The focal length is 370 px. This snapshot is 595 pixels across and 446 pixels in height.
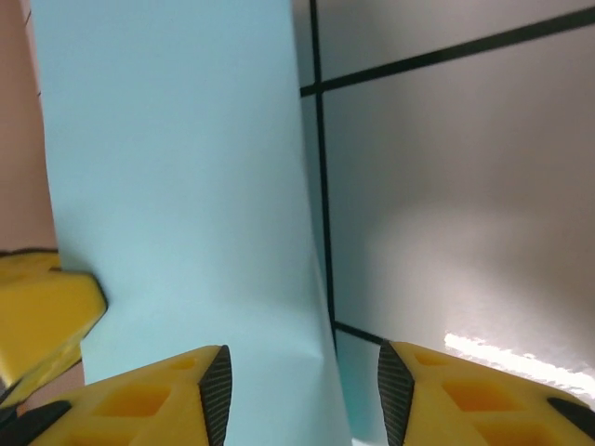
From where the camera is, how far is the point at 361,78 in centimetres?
13.0

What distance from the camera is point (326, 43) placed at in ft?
0.454

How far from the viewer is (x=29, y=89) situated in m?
0.582

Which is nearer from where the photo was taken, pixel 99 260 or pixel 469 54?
pixel 469 54

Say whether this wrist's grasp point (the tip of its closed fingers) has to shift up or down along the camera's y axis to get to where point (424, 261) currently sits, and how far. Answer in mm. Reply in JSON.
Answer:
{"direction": "up", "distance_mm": 23}

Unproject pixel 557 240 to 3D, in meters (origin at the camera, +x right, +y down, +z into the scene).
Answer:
(0.068, 0.003, 0.095)

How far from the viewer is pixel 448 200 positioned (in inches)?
4.50

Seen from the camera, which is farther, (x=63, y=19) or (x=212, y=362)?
(x=63, y=19)

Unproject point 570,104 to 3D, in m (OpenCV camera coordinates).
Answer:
(0.066, -0.030, 0.088)

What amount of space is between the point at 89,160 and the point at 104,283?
1.85 inches

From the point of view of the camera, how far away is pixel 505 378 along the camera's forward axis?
0.227ft

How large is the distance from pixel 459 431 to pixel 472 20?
0.102 metres

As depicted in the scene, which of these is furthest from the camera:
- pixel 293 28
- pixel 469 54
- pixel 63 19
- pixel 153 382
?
pixel 293 28

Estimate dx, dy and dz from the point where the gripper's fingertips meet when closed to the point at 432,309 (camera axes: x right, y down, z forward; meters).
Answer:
(0.044, -0.006, 0.032)

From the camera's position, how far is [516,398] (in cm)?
6.3

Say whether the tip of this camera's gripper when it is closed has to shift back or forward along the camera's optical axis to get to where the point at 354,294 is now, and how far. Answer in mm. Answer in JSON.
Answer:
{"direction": "forward", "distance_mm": 57}

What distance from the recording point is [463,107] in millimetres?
106

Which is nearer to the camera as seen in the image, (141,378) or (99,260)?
(141,378)

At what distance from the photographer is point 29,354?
0.121m

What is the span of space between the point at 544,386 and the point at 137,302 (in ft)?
0.435

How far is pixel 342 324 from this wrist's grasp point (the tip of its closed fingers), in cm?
6.8

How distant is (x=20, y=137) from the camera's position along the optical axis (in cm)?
58.2

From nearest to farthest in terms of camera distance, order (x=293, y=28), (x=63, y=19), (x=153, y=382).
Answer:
(x=153, y=382)
(x=63, y=19)
(x=293, y=28)

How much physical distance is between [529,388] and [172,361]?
71mm

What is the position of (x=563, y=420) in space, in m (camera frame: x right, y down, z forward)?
(0.041, 0.030, 0.057)

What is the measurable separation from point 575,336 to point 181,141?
0.137 m

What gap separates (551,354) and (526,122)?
0.209 feet
